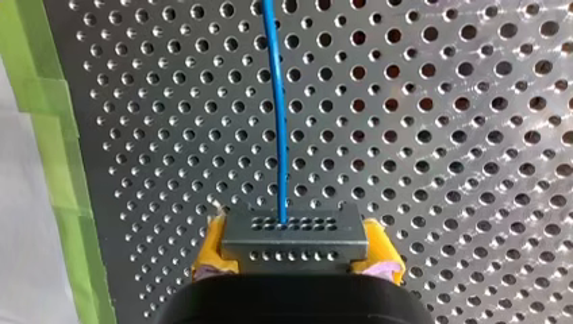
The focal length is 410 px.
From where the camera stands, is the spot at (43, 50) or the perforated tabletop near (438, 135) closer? the perforated tabletop near (438, 135)
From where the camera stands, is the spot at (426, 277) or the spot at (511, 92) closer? the spot at (511, 92)
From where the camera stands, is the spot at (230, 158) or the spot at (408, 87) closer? the spot at (408, 87)
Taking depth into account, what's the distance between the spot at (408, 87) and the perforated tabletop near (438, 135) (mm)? 35 mm
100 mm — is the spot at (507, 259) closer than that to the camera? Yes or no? no
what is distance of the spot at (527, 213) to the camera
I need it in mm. 258 mm
